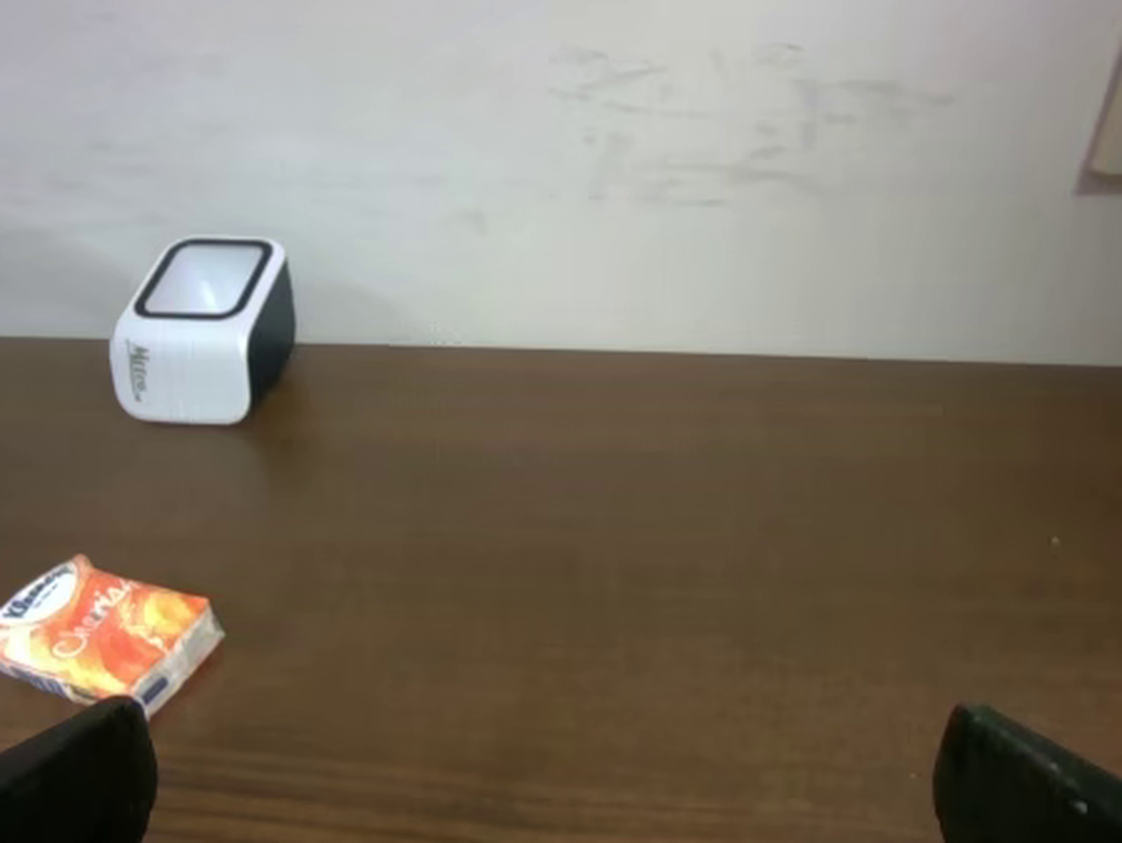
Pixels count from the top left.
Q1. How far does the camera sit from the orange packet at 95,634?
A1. 31.0 centimetres.

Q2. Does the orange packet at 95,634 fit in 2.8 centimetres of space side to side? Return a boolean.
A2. False

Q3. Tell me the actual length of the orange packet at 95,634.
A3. Roughly 8.1 centimetres at its longest.

